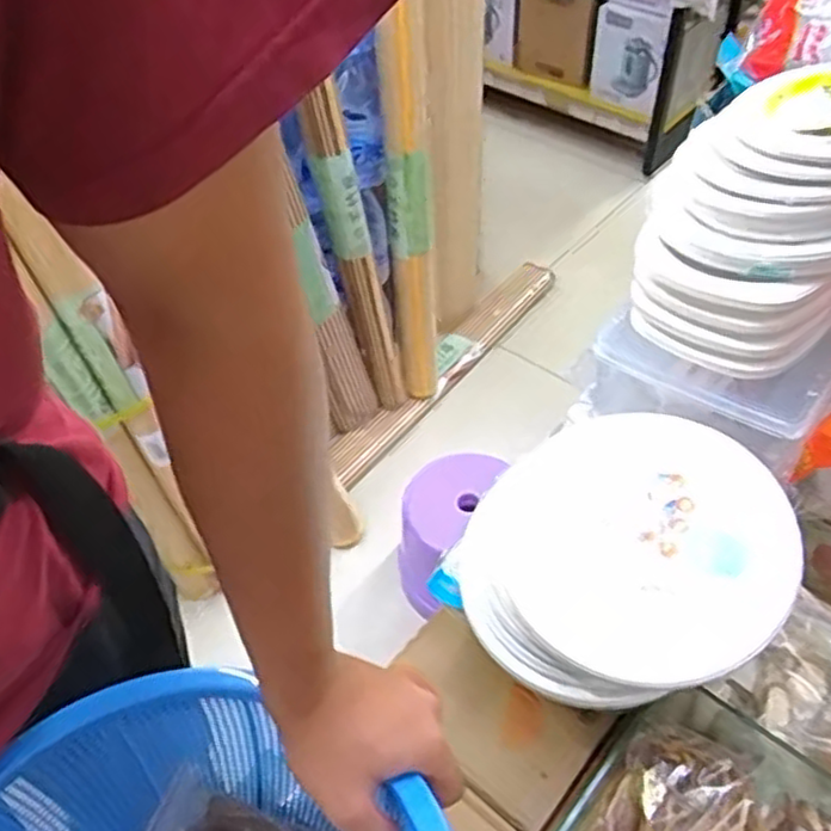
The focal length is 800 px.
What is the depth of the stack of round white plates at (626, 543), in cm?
63.8
